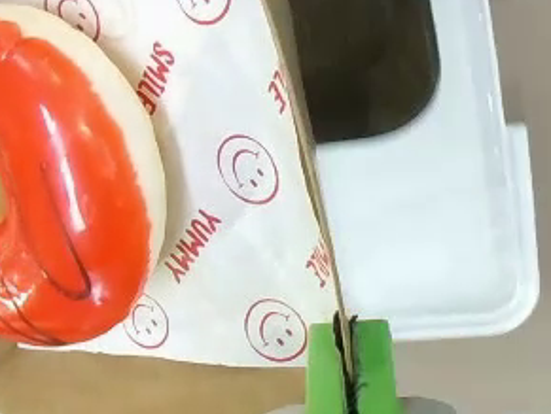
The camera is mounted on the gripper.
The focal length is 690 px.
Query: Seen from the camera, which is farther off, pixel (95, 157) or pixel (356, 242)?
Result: Pixel (356, 242) lies farther out.
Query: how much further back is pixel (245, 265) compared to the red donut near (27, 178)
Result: Pixel (245, 265) sits 36 mm further back.
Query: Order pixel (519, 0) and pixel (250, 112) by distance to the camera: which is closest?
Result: The closer one is pixel (250, 112).
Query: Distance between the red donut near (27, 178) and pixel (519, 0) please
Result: It's about 398 mm.
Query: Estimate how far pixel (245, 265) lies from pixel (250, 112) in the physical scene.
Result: About 45 mm apart.
